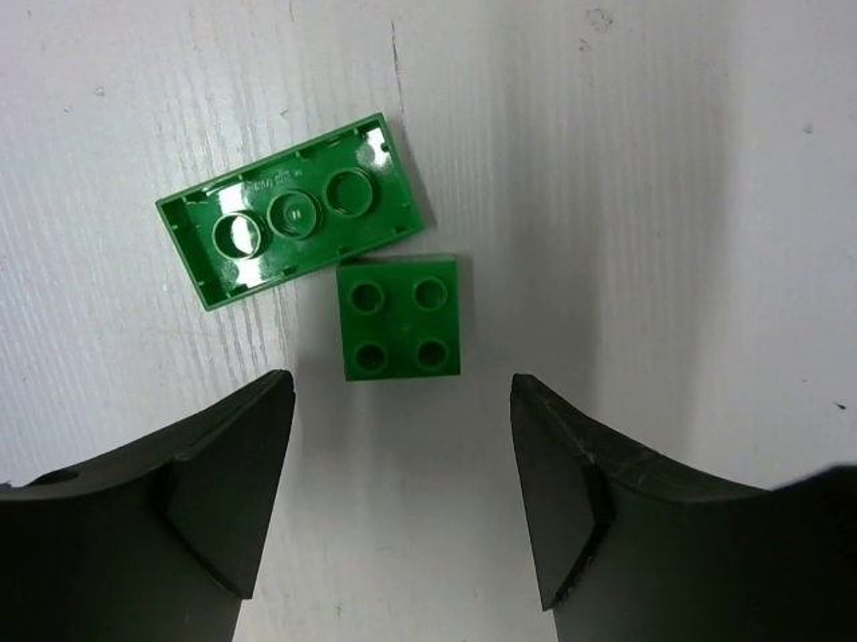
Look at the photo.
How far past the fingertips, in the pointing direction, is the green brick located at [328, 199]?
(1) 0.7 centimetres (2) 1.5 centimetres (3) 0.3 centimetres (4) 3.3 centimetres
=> (4)
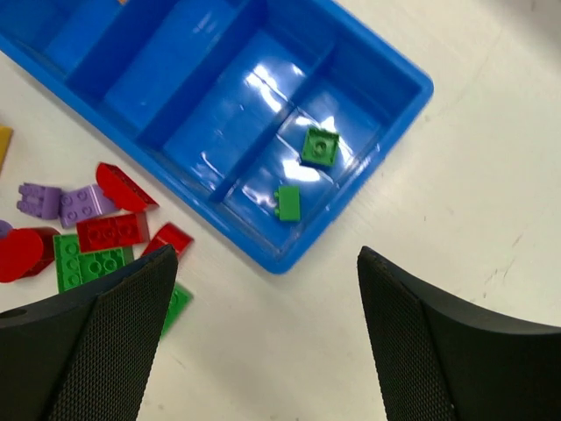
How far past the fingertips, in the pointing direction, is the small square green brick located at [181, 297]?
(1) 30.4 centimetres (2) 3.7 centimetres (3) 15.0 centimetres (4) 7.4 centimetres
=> (4)
